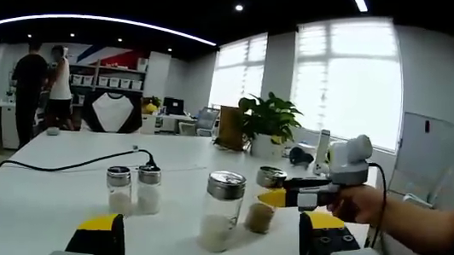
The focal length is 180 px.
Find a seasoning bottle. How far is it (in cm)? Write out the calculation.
Pixel: (223, 199)
Edge pixels: (203, 208), (238, 214)
Apparent size = √((238 − 203)² + (214 − 208)²) = 36 px
Real size ≈ 4.9 cm
Depth = focal length × real size / apparent size = 180 × 4.9 / 36 = 24.5 cm
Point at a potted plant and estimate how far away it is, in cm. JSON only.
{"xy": [269, 119], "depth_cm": 90.9}
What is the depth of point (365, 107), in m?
1.59
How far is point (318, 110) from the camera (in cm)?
215.0
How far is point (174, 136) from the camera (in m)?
1.19
